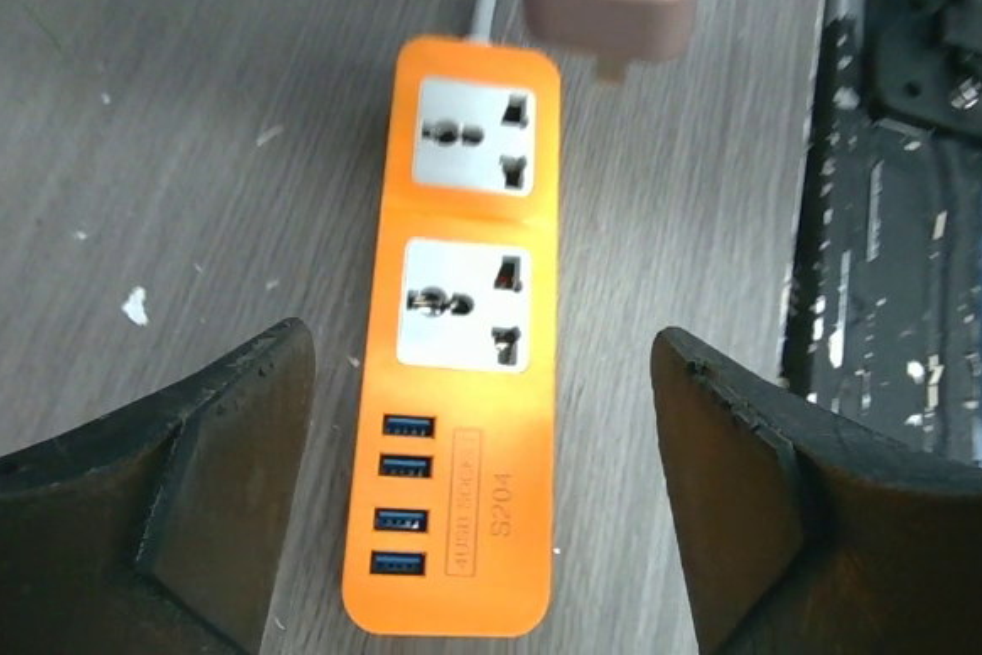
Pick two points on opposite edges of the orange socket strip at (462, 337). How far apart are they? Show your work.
Real span ≈ 4.8 cm
Opposite edges: (368, 335), (555, 340)
Span in the image = √((555 − 368)² + (340 − 335)²) = 187 px
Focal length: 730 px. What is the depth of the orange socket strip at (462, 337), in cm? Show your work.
Depth = focal length × real span / span in the image = 730 × 4.8 / 187 = 18.7 cm
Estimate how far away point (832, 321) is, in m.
0.24
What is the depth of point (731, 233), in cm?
24.5
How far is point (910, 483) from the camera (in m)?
0.07
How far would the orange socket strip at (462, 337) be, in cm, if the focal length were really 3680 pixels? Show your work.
Depth = focal length × real span / span in the image = 3680 × 4.8 / 187 = 94.5 cm
